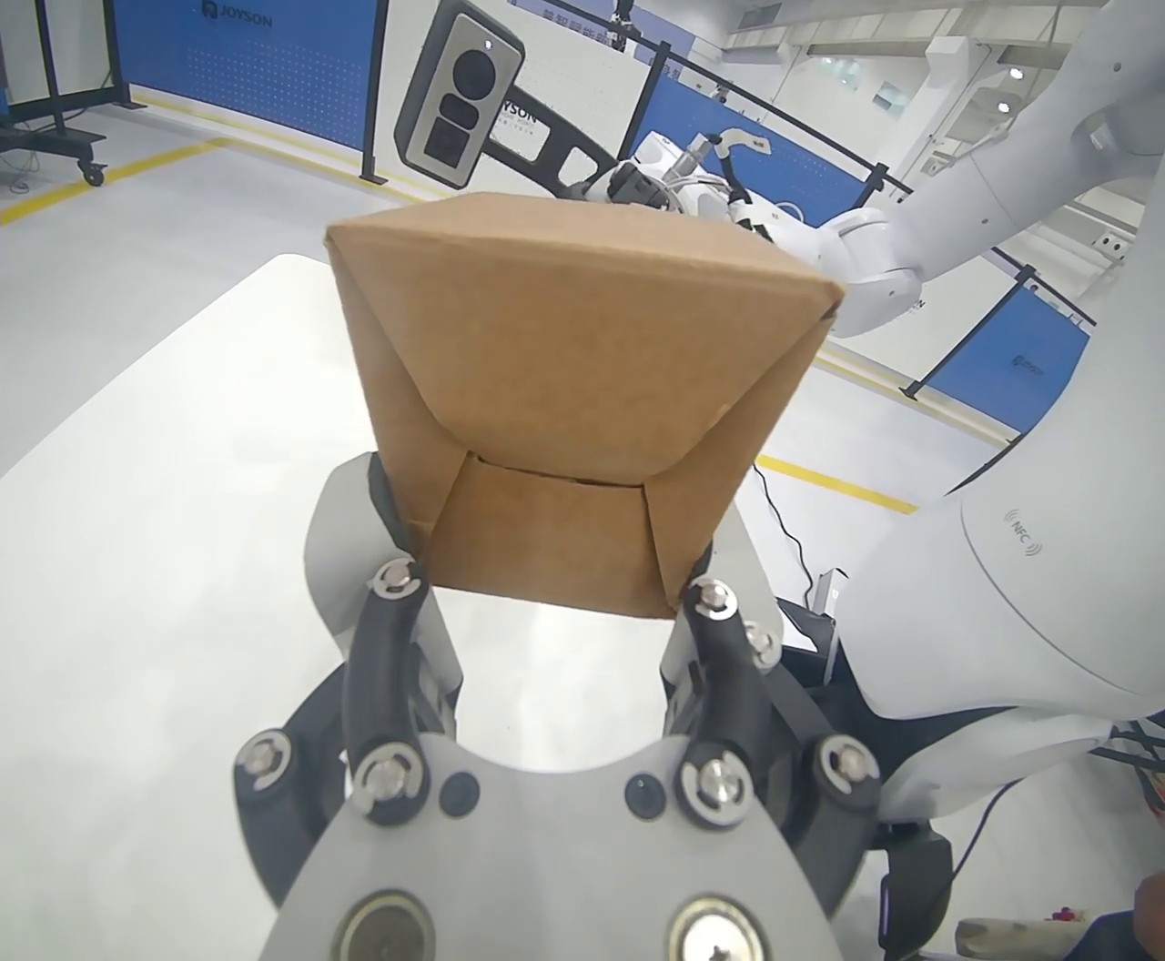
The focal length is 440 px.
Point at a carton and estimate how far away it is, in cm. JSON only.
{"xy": [584, 357], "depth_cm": 7.3}
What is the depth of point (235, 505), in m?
0.34
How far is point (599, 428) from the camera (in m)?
0.08
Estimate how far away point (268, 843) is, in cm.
6.0
